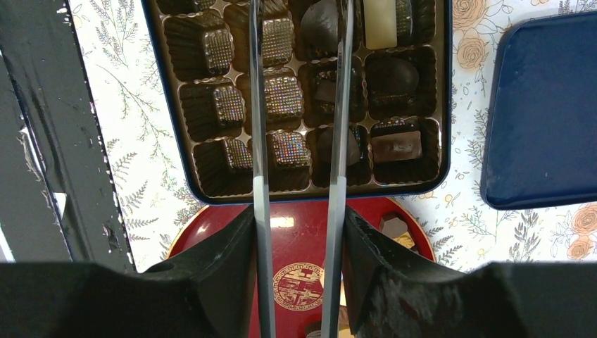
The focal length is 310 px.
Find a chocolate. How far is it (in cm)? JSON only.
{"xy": [394, 147], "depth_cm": 20.7}
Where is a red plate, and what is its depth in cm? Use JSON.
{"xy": [299, 218], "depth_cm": 32.5}
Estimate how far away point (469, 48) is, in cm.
27.7
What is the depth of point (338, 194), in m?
0.119
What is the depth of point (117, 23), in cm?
25.4
